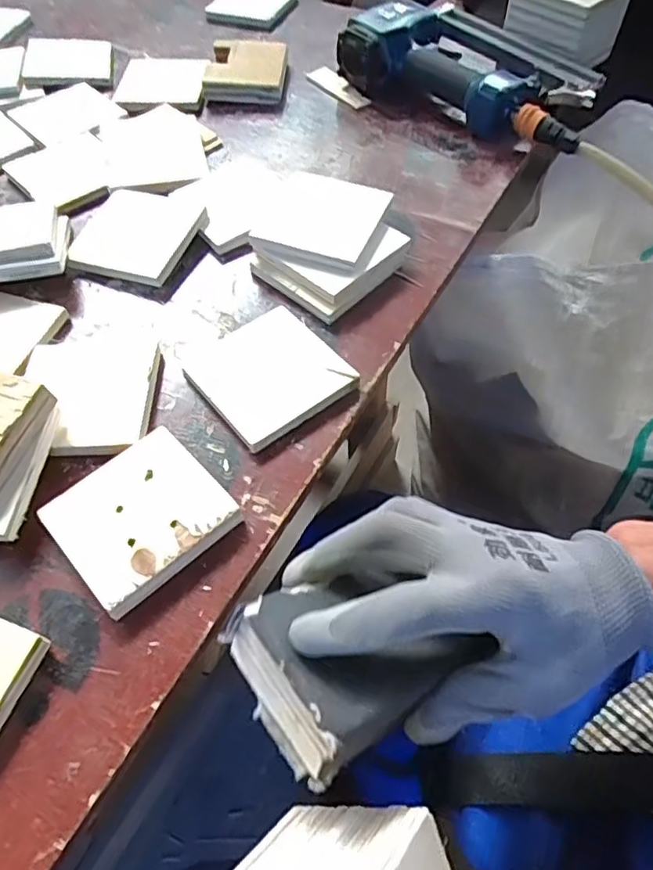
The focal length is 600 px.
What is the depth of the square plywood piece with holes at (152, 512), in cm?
35.8
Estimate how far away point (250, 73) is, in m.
0.621
